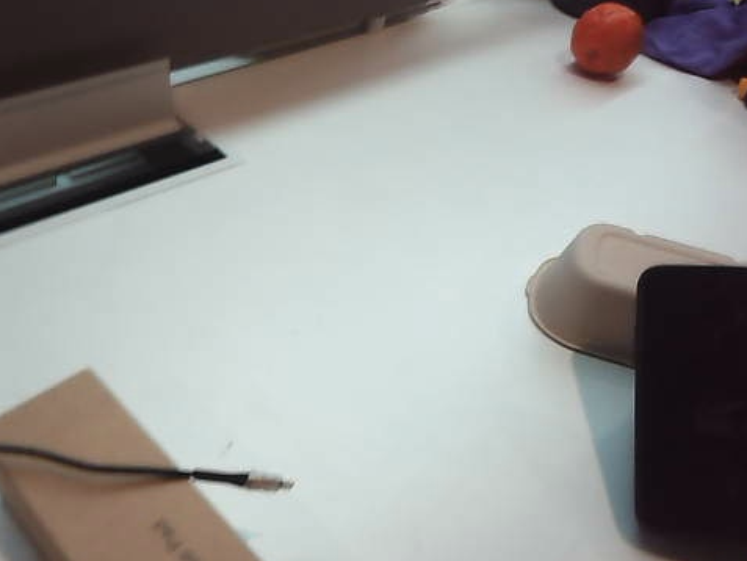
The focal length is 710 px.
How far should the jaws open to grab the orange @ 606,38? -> 0.08 meters
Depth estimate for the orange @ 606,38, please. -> 0.80 meters
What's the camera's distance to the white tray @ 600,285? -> 0.50 meters
